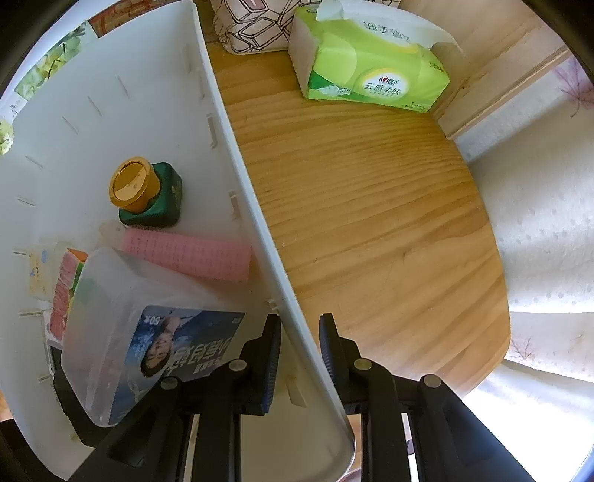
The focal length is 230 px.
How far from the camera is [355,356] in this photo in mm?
83

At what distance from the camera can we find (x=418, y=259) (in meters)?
0.165

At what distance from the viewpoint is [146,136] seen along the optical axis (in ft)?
0.452

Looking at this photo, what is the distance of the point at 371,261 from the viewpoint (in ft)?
0.519

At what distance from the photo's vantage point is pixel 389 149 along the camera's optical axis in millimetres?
171

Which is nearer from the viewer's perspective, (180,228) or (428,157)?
(180,228)

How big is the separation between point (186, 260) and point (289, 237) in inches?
2.68

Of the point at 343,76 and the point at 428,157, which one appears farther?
the point at 428,157

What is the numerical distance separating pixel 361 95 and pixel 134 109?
211mm

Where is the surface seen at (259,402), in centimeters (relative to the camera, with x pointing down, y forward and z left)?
(4.6, 6.3, 1.3)

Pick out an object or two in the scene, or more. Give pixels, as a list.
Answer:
- colour cube (66, 285)
- patterned bag (252, 29)
- bin wall (237, 178)

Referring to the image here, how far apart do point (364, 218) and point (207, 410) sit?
15.0 centimetres

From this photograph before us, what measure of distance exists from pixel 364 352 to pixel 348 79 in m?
0.210

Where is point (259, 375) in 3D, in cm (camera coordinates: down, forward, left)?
(4.1, 7.4, 1.5)

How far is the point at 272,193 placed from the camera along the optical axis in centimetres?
15.2

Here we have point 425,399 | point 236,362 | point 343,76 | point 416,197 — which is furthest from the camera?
point 416,197

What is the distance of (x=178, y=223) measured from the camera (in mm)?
137

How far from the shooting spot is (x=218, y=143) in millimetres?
144
